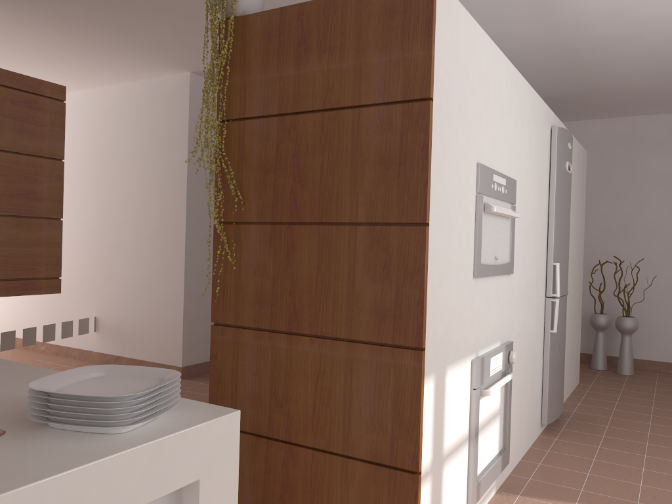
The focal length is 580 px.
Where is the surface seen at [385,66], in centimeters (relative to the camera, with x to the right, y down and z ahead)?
(16, -62, 193)

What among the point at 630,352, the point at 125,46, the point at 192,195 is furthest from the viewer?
the point at 630,352

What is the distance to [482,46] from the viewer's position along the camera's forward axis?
91.0 inches

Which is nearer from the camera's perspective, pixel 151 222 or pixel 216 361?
pixel 216 361

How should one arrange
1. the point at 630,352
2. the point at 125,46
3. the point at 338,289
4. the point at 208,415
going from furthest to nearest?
the point at 630,352
the point at 125,46
the point at 338,289
the point at 208,415

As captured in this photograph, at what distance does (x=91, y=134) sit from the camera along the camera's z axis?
533 centimetres

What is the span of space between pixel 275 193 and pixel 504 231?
112 centimetres

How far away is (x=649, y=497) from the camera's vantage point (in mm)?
2704

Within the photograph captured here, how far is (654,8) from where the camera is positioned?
10.6 ft

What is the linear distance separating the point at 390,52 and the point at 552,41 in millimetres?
2341

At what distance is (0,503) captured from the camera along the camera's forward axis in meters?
0.73

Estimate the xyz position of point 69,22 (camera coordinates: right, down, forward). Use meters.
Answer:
(-1.70, -1.46, 3.72)

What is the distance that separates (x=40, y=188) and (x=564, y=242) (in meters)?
3.18

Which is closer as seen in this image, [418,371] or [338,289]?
[418,371]

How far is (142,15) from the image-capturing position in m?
3.56

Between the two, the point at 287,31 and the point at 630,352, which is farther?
the point at 630,352

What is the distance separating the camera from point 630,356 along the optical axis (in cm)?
543

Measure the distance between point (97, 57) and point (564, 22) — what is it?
3306 millimetres

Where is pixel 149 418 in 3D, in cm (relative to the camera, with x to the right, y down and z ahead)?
(-32, 29, 100)

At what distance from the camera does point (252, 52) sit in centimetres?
221

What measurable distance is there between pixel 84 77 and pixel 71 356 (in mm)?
2533

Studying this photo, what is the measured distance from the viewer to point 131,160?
5.06m

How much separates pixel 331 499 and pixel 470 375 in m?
0.72
